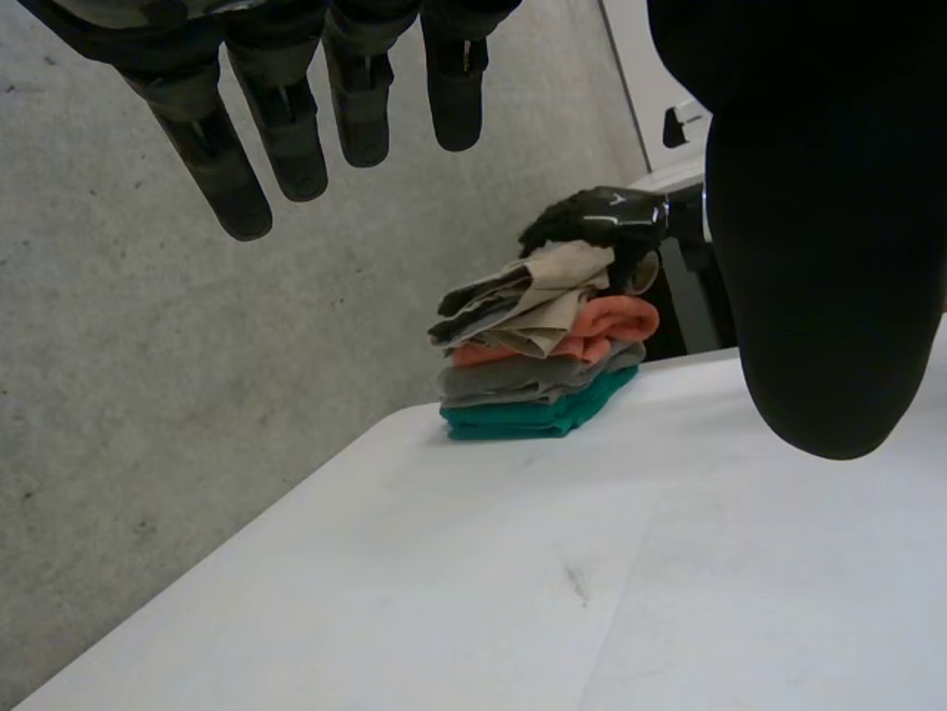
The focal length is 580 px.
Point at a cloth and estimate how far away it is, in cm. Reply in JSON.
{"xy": [524, 421], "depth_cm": 65.7}
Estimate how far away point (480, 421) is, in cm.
71.3
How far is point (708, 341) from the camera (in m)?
1.752
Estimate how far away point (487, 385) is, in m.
0.685
